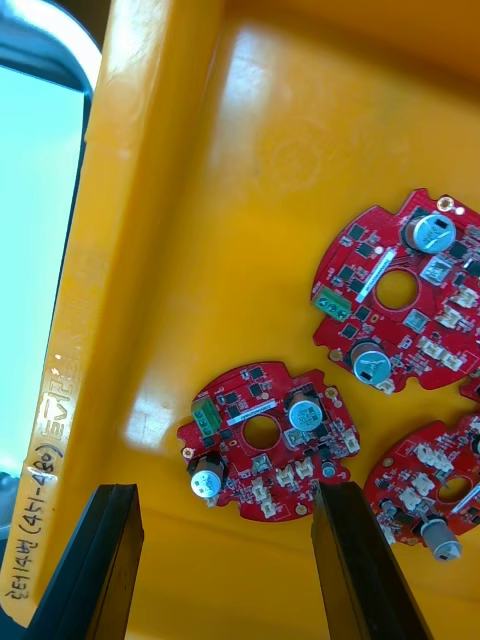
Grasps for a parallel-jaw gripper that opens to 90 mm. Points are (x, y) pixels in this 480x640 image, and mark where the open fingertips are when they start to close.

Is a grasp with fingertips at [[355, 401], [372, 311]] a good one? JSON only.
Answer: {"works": true}

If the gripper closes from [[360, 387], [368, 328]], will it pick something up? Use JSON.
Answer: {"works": true}

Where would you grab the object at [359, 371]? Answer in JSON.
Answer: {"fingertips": [[330, 377], [403, 338]]}

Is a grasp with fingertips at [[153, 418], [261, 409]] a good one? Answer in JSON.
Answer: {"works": false, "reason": "blocked"}

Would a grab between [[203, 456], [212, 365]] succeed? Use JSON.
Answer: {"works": false, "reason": "blocked"}

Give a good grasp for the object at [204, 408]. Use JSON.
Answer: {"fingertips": [[185, 426], [231, 399]]}

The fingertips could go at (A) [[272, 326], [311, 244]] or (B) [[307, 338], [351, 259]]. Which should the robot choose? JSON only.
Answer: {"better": "B", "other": "misses"}

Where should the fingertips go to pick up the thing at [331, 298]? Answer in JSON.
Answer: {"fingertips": [[312, 329], [350, 272]]}

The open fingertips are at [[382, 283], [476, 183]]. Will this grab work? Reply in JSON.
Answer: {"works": true}

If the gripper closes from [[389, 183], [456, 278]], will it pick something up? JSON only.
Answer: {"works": true}

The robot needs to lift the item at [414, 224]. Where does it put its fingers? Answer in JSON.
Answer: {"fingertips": [[413, 274], [434, 189]]}

